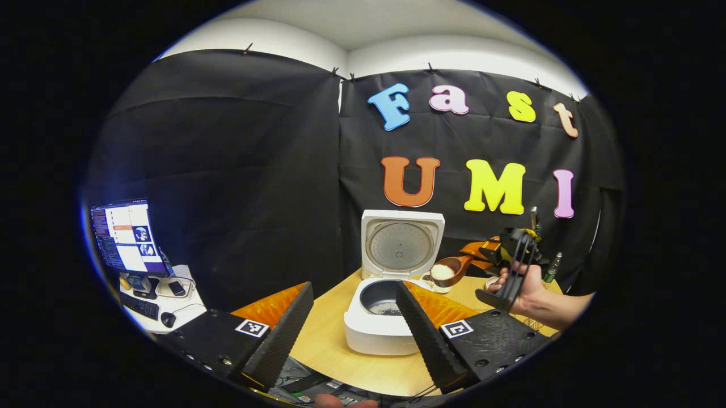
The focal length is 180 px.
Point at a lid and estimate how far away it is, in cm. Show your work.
Position in the image: (401, 234)
Opposite edges: (361, 242), (439, 246)
Size in pixels = sqrt((439 - 361)**2 + (246 - 242)**2) = 78 px
Real size ~ 20.9 cm
Distance = focal length * real size / size in pixels = 180 * 20.9 / 78 = 48.2 cm
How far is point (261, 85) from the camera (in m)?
0.558
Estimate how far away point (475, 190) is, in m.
0.725
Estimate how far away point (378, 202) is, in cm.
93.0
